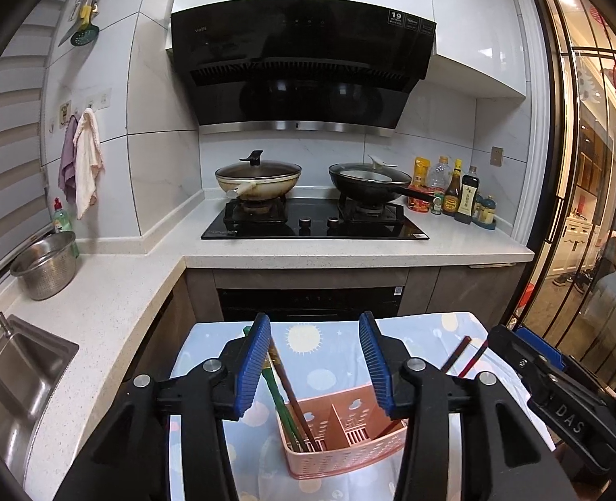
measured depth of pixel (182, 130): 0.84 meters
pixel (246, 197) z-depth: 0.82 meters
foreground pick, pixel (210, 191) vs pixel (199, 299): pixel (199, 299)
